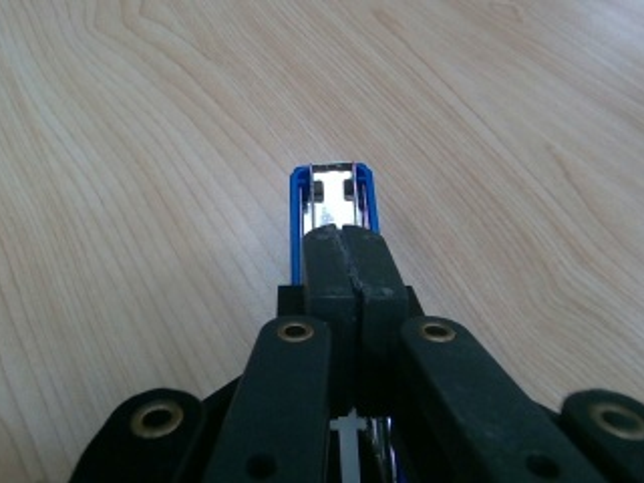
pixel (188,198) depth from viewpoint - 17 cm
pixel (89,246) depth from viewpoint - 16 cm
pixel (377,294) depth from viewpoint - 8 cm
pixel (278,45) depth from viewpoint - 22 cm
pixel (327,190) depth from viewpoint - 13 cm
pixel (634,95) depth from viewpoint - 20 cm
